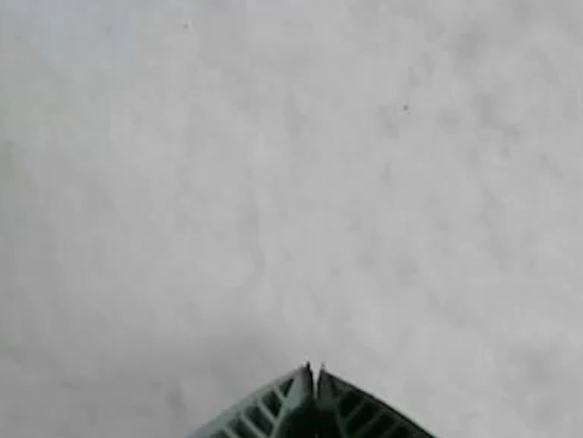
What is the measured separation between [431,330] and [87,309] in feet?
0.261

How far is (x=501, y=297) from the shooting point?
0.145m

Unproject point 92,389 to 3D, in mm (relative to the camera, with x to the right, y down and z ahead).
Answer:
(-45, 39, 157)

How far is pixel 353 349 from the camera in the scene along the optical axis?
149 millimetres

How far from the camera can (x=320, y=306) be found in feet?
0.500

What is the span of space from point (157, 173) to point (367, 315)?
0.199ft

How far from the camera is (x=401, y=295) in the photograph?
149 millimetres

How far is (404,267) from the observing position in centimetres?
15.1

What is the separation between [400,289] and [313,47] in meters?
0.063

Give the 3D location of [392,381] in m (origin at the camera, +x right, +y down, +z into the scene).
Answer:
(0.022, 0.036, 0.145)

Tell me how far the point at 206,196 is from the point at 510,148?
7.2 cm

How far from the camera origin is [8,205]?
0.170m

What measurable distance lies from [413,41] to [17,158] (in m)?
0.101

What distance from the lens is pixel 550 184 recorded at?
0.492 feet

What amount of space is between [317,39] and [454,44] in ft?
0.108

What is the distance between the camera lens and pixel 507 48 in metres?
0.160

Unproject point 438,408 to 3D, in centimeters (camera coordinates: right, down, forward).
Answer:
(3.2, 4.1, 14.2)

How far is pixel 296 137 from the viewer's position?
16.3 centimetres
